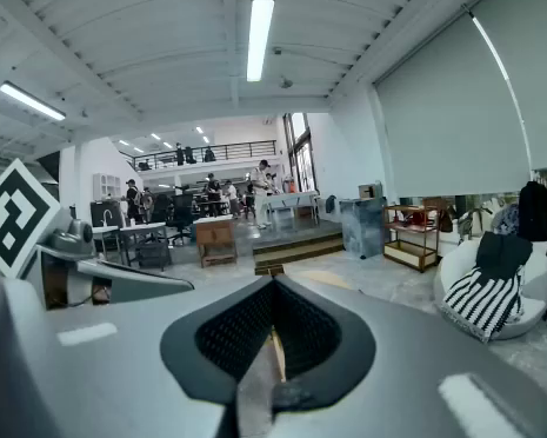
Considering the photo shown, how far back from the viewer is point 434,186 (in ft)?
5.365

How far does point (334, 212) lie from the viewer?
3548 millimetres

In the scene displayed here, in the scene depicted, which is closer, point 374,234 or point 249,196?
point 374,234

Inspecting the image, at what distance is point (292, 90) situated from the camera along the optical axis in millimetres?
2655

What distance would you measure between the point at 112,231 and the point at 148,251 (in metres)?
0.840

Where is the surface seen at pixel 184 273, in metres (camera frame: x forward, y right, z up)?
(2.618, -1.390, -0.894)

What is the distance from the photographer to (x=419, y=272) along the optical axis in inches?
61.58

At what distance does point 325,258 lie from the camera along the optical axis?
2610mm

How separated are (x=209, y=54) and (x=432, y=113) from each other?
9.163 ft

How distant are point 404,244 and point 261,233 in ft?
8.683

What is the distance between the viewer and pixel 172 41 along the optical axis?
118.4 centimetres

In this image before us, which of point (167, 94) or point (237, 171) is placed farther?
point (237, 171)

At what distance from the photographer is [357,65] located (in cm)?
190.5

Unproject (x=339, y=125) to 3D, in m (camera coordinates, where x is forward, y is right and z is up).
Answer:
(2.984, 1.298, 1.779)

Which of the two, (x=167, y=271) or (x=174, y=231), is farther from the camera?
(x=174, y=231)

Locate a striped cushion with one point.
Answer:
(484, 302)

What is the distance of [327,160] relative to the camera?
3.747m

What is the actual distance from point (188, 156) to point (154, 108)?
160.6cm
